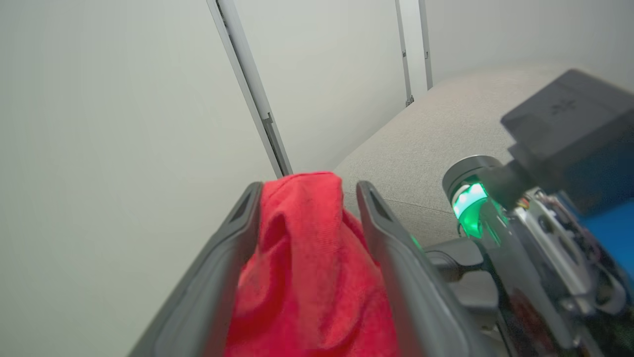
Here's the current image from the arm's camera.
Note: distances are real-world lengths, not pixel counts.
Prompt: need distance the spot at pixel (470, 148) to the spot at pixel (160, 237)
Response: 706 millimetres

Prompt: Along the optical axis, what's the offset from the spot at pixel (470, 148) to the spot at pixel (404, 24)?
Response: 806 millimetres

Prompt: What distance separates the spot at pixel (114, 90) from the camera?
Response: 471 millimetres

Prompt: What is the direct line distance between the spot at pixel (404, 24) and the spot at pixel (46, 132)?
Response: 1484 millimetres

